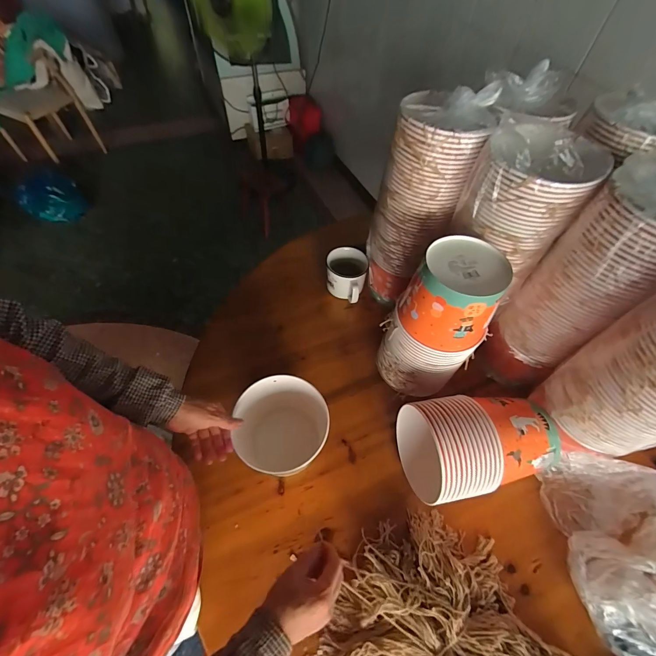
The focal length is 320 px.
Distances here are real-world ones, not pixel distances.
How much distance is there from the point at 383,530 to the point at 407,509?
5.8 centimetres

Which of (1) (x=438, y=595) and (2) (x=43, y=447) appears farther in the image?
(1) (x=438, y=595)

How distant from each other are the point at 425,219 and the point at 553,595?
0.676m

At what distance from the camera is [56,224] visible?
6.500 feet

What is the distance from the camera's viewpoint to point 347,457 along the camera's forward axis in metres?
0.636

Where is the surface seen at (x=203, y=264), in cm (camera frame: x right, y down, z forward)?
(-74.1, -37.9, 189.4)

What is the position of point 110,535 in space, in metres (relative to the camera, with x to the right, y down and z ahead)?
(-0.166, 0.158, 0.242)

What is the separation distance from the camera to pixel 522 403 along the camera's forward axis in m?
0.578

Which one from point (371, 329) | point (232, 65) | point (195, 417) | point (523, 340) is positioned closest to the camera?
point (195, 417)

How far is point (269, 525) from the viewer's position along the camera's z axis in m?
0.568

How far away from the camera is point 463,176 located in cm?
52.2

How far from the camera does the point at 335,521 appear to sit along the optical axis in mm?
571

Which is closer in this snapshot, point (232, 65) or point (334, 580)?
point (334, 580)

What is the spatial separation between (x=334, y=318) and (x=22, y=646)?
711mm

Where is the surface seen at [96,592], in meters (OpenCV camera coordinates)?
(-0.155, 0.177, 0.214)

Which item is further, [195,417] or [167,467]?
[195,417]

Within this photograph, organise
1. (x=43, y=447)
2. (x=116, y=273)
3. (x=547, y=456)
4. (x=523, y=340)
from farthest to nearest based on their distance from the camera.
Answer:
(x=116, y=273), (x=523, y=340), (x=547, y=456), (x=43, y=447)

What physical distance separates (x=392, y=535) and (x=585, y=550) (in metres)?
0.324

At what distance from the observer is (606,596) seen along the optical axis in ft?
1.616

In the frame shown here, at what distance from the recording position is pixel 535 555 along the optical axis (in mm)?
550

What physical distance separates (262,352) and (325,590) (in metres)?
0.479

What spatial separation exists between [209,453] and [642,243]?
0.666m

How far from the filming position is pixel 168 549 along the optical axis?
0.328 meters
